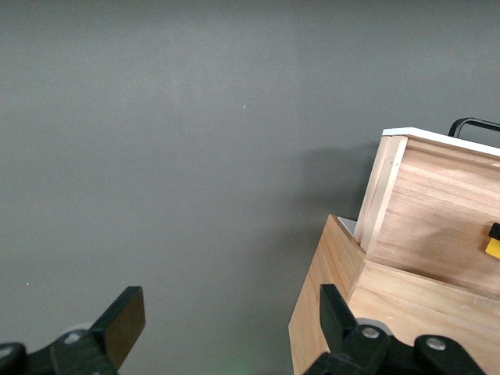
If the end effector travels 140 mm straight along where it's pointed, does it stop short of the black bar handle? True or false? True.
how far is the black bar handle off the gripper line vertically in the hand cam
Use mm. Up 122 mm.
do i go right to grab the black bar handle? True or false? True.
